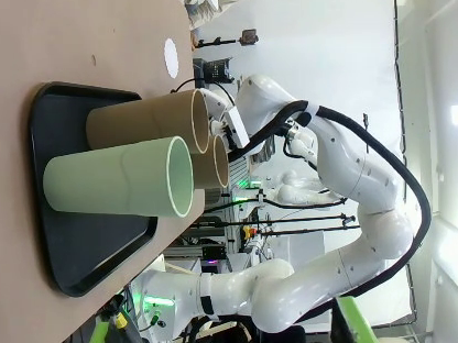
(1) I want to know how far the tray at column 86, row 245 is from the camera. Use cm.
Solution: 51.0 centimetres
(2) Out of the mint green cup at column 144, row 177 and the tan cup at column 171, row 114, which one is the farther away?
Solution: the tan cup
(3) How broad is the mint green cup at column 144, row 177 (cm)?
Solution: 7.1 centimetres
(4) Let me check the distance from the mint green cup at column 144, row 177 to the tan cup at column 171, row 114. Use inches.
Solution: 5.3 inches
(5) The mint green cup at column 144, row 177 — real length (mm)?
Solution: 175 millimetres
